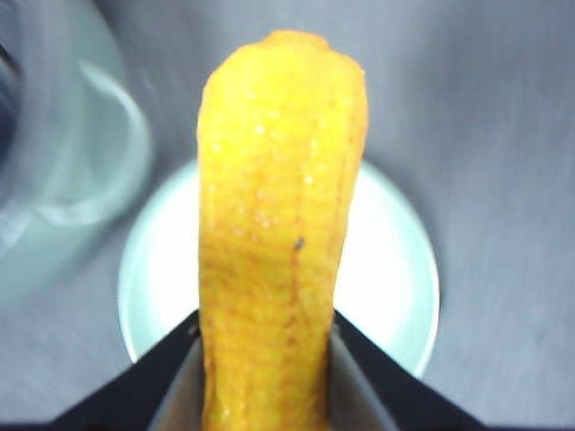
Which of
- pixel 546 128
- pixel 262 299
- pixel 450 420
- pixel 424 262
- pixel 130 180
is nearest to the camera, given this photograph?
pixel 450 420

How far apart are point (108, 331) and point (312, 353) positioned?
0.928ft

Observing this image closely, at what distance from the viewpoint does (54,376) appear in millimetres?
354

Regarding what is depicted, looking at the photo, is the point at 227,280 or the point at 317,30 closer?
the point at 227,280

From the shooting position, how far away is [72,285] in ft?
1.167

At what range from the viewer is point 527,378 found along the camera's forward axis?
0.366 metres

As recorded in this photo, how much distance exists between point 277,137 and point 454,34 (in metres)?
0.309

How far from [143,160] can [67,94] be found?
41mm

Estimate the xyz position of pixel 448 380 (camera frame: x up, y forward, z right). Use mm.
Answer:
(-112, 364, 108)

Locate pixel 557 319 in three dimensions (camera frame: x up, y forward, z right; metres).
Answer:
(-0.070, 0.367, 0.182)

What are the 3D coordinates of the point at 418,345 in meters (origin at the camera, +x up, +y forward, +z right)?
(-0.084, 0.345, 0.084)

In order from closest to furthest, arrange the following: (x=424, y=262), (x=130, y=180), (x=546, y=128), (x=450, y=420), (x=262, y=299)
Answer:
1. (x=450, y=420)
2. (x=262, y=299)
3. (x=130, y=180)
4. (x=424, y=262)
5. (x=546, y=128)

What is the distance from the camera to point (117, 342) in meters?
0.357

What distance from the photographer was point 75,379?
355 mm

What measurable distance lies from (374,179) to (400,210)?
26 millimetres

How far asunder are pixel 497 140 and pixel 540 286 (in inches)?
4.04

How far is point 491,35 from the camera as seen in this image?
36.6 cm

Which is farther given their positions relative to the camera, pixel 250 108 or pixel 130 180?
pixel 130 180

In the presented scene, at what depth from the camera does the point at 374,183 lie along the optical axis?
13.32 inches

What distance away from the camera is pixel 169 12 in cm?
35.8

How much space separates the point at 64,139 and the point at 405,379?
7.23 inches

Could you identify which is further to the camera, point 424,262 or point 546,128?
point 546,128

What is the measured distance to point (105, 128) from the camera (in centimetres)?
24.8
